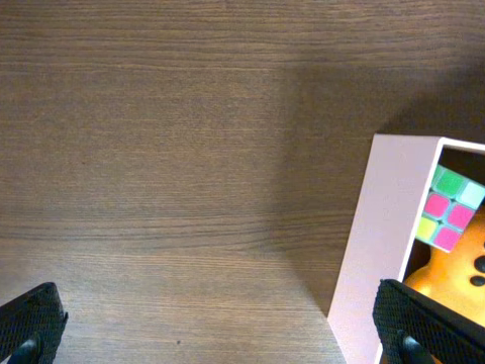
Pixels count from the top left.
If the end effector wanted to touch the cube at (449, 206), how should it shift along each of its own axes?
Right by 0.170 metres / down by 0.051 metres / forward by 0.141 metres.
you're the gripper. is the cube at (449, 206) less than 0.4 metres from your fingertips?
Yes.
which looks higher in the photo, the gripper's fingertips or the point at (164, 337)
The gripper's fingertips.
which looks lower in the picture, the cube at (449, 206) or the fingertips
The fingertips.
